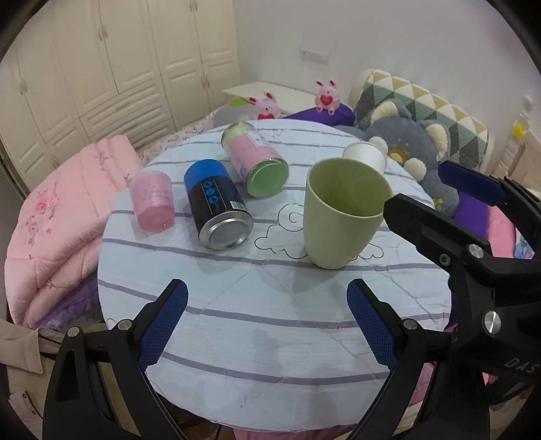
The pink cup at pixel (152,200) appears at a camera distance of 9 inches.
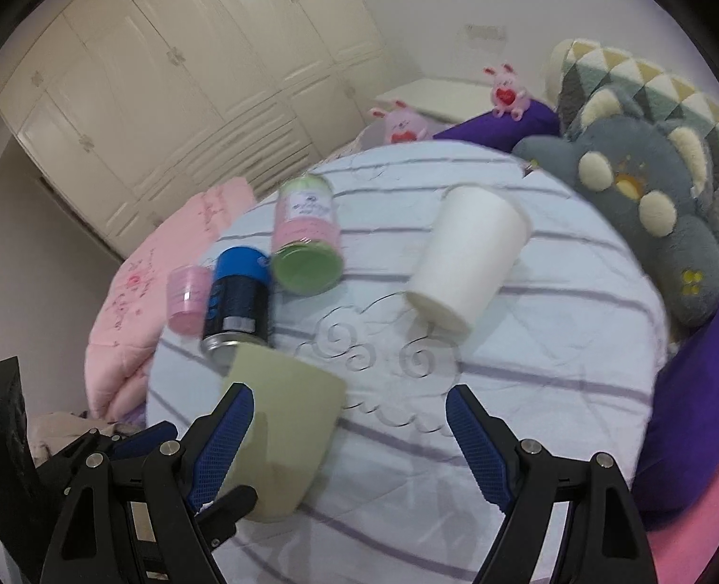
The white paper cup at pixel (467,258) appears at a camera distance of 7 inches.
